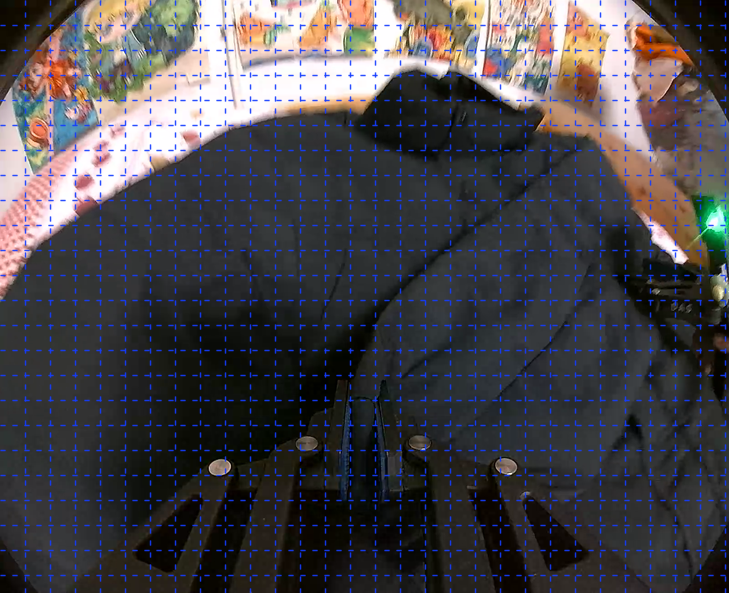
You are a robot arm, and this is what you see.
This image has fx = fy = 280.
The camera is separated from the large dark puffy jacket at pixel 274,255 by 6in.
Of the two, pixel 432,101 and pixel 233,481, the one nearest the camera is pixel 233,481.
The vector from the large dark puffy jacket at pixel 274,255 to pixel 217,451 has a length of 4in.
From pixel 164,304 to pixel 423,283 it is 6in.
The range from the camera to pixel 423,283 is 6in.
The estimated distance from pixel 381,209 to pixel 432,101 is 5in.
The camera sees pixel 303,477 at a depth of 3in.
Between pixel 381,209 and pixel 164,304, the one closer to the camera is pixel 164,304.
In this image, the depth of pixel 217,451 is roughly 4in.
